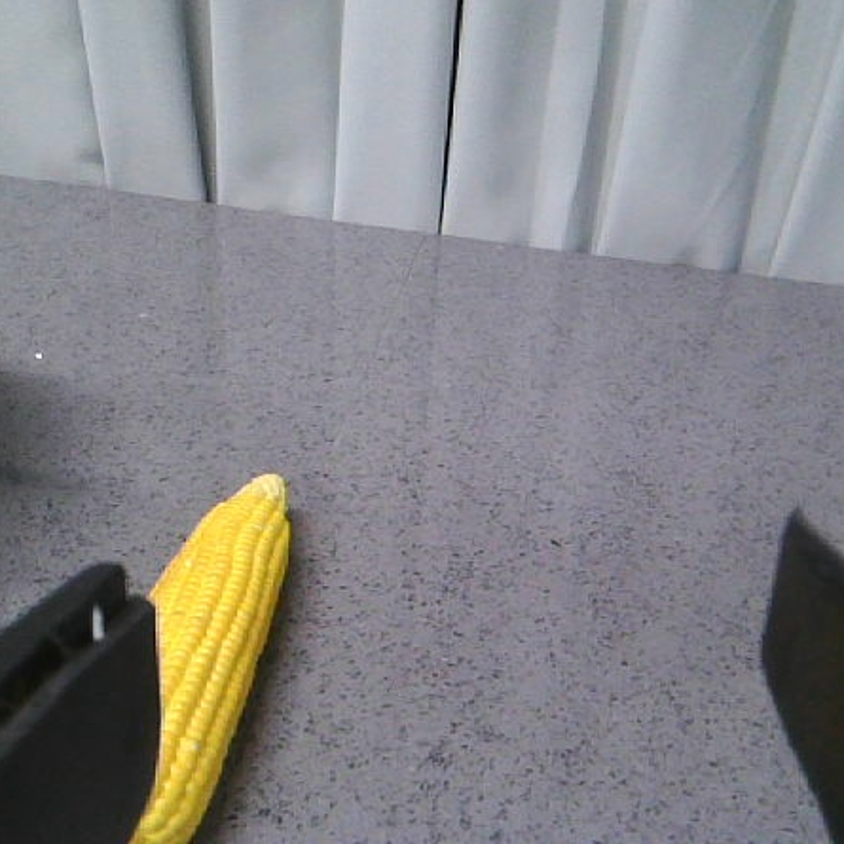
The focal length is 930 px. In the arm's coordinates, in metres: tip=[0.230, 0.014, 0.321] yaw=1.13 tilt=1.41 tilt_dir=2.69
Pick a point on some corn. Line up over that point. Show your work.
Corn: at (219, 638)
Spot straight below the gripper: below the image
Offset right in the image ~ -0.074 m
Offset up in the image ~ 0.157 m
Image right, in the arm's axes = (cos(yaw), sin(yaw)) = (cos(1.13), sin(1.13)) = (0.427, 0.904)
Image up, in the arm's axes = (-sin(yaw), cos(yaw)) = (-0.904, 0.427)
Move = offset right * image right + offset up * image up = -0.074 * (0.427, 0.904) + 0.157 * (-0.904, 0.427) = (-0.174, 0.000) m
New position = tip + move = (0.230, 0.014) + (-0.174, 0.000) = (0.056, 0.014) m
Length of the move = sqrt((-0.174)**2 + 0.000**2) = 0.174 m
Lined up before the move (within 0.02 m)? 0.174 >= 0.02, so no
